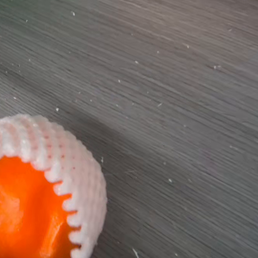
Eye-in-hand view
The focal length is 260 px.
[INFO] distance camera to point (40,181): 10.2 cm
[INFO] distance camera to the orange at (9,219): 9.4 cm
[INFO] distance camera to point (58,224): 10.2 cm
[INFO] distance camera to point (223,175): 18.6 cm
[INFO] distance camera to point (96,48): 21.3 cm
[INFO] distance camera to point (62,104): 19.3 cm
